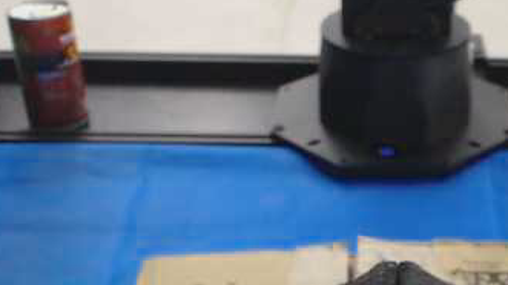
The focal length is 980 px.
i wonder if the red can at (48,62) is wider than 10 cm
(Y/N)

N.

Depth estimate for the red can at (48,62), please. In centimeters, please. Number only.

82.5

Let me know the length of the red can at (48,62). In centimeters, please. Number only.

11.3

